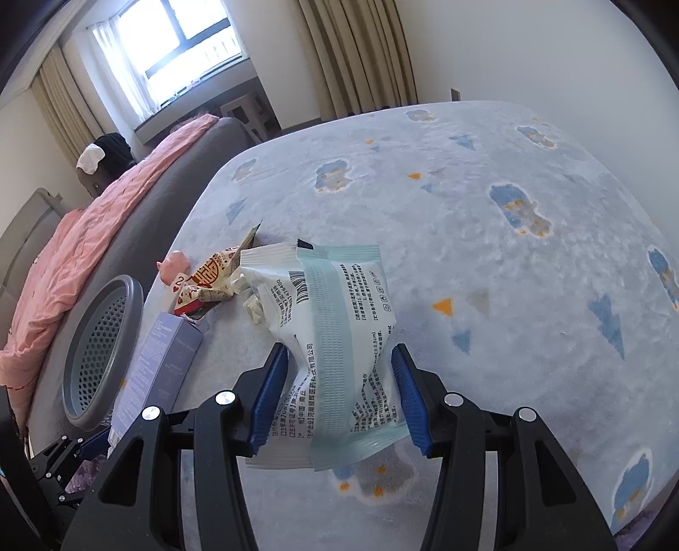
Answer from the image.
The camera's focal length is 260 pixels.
Q: What distance is the box at (161, 364) from the camera at? Roughly is fine.
A: The depth is 17 centimetres.
Q: Which is farther out, pixel (190, 225) or pixel (309, 332)?
A: Pixel (190, 225).
Q: Say how far pixel (183, 103) is from the box at (161, 364). Roughly is fine.
A: Roughly 249 centimetres.
Q: I'd like the distance from the camera to pixel (183, 103). Roughly is fine.
A: Its depth is about 156 centimetres.
Q: What's the range from the camera to pixel (450, 230)? Roughly is fine.
A: Roughly 21 centimetres from the viewpoint.
Q: Need depth of pixel (325, 456) from the camera. Roughly is fine.
A: Its depth is about 10 centimetres.
Q: Based on this photo, what's the distance between pixel (170, 321) and pixel (190, 225)? Roughly is fine.
A: roughly 22 centimetres
